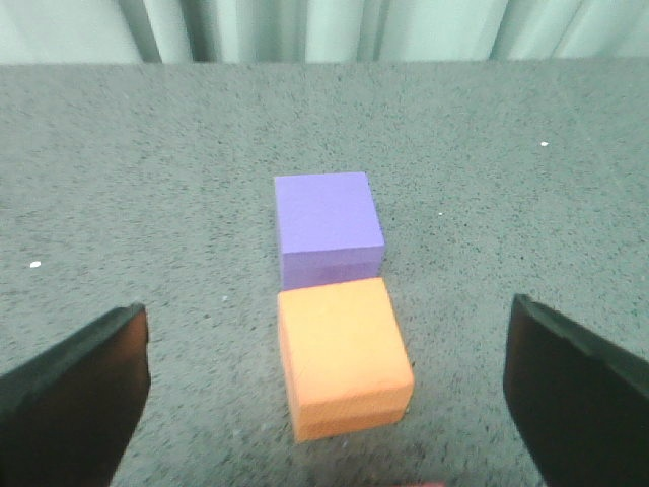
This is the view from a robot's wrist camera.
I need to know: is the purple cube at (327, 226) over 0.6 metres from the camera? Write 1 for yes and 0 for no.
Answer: 0
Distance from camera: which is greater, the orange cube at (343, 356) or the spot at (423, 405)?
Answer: spot at (423, 405)
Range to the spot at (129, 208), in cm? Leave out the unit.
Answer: 37.1
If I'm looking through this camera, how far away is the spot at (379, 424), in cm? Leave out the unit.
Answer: 27.3
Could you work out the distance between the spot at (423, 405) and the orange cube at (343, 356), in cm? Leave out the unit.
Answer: 7.8
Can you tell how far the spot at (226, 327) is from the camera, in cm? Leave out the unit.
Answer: 31.6
